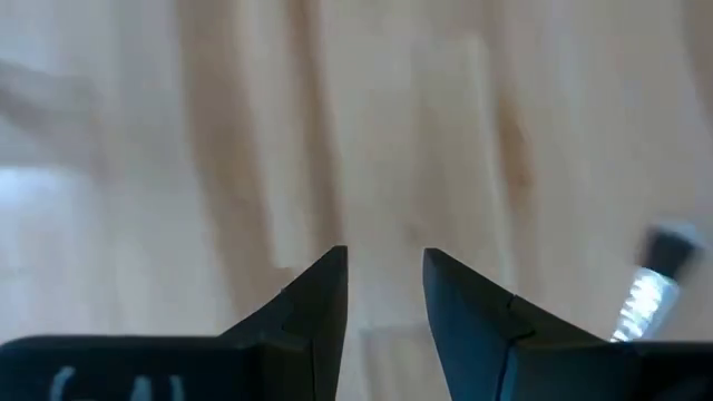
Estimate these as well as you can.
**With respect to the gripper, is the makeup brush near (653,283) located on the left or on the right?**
Right

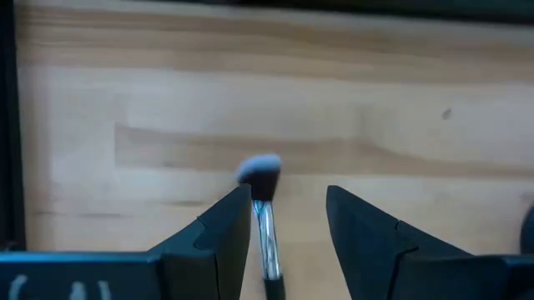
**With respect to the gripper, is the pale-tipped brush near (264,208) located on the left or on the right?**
Left

